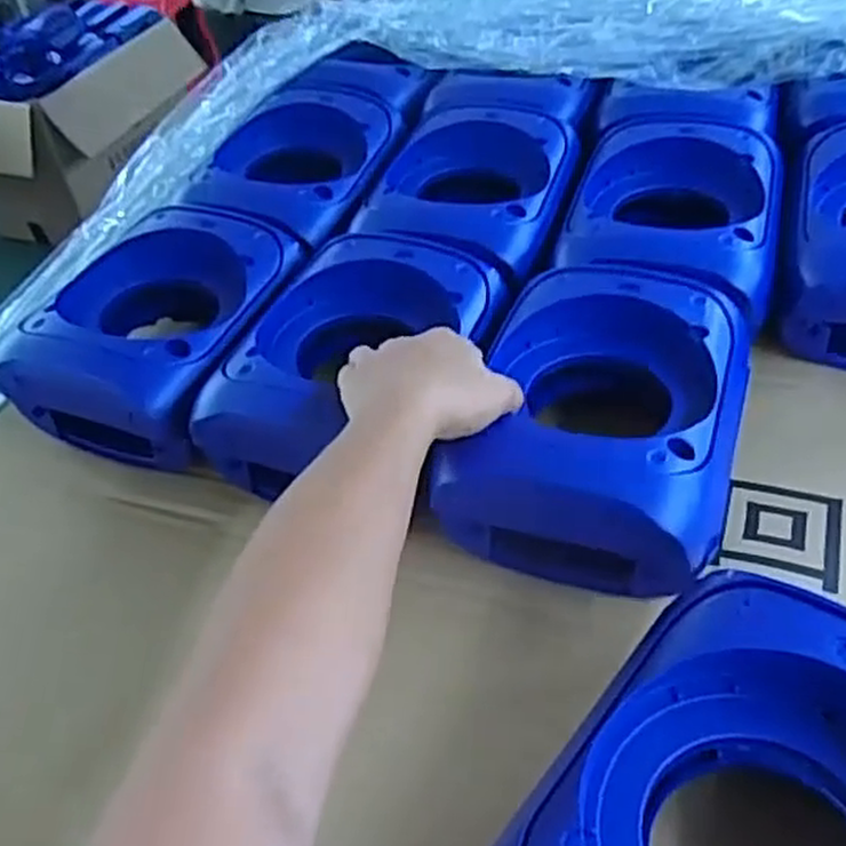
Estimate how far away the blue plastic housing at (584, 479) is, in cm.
56.9
